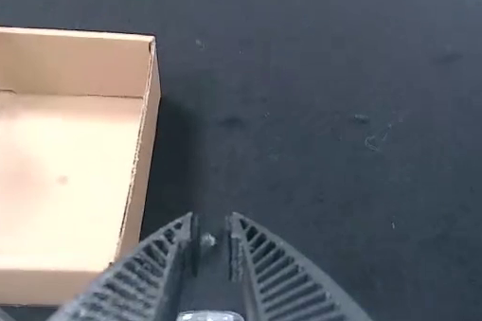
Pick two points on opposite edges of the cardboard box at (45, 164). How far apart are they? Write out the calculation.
Real span ≈ 15.6 cm
Endpoints: (41, 303), (49, 30)
Span in the image = √((49 - 41)² + (303 - 30)²) = 273 px
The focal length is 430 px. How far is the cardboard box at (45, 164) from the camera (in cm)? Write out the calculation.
Distance from the camera = focal length × real span / span in the image = 430 × 15.6 / 273 = 24.6 cm
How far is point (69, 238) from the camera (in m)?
0.231
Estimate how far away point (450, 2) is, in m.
0.358
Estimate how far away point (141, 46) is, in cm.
26.0
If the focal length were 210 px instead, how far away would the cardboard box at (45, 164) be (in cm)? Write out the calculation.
Distance from the camera = focal length × real span / span in the image = 210 × 15.6 / 273 = 12.0 cm
